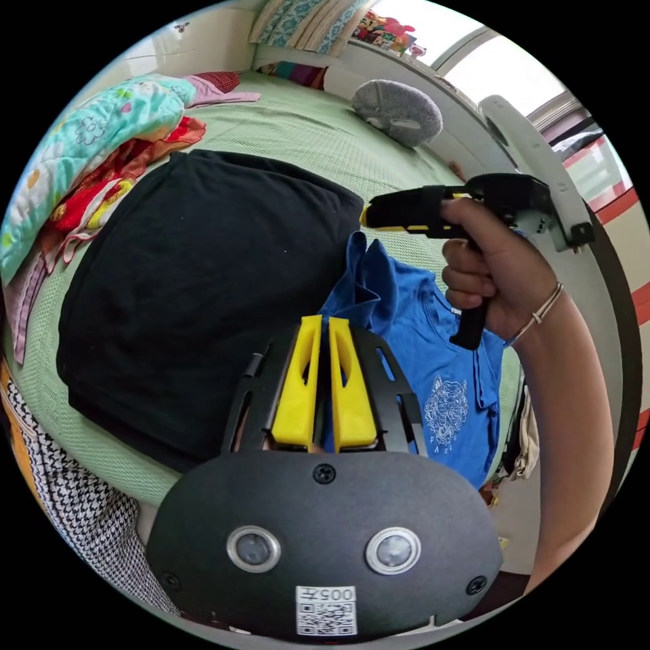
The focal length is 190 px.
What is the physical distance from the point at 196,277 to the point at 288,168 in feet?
0.760

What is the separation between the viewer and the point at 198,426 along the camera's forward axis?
0.143m

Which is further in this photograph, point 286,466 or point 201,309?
point 201,309

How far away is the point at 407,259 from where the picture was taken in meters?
0.355

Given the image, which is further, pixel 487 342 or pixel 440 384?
pixel 487 342

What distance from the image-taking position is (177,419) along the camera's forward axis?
136 millimetres

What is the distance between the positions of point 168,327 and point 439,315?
43.3 cm

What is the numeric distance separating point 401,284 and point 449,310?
157mm

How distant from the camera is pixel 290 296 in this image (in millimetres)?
201

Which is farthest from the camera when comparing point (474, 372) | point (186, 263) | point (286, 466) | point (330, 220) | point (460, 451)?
point (474, 372)

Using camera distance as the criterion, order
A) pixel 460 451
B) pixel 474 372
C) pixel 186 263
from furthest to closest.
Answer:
pixel 474 372, pixel 460 451, pixel 186 263

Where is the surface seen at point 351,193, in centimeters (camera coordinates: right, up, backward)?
(3.9, 23.9, -28.6)

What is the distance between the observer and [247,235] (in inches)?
7.53

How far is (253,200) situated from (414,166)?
0.833 meters

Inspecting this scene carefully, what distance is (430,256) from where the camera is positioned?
39.5 cm

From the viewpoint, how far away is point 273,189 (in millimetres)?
218

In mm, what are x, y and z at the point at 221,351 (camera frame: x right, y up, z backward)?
(-103, -22, -163)

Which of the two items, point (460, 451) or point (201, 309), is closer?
point (201, 309)

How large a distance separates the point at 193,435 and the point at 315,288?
0.670 ft

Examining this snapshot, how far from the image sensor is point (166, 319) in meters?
0.140

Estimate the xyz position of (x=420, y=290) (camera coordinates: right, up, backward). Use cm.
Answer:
(17.3, 7.2, -33.2)

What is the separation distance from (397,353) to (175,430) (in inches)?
11.99

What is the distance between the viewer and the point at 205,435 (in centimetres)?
14.3
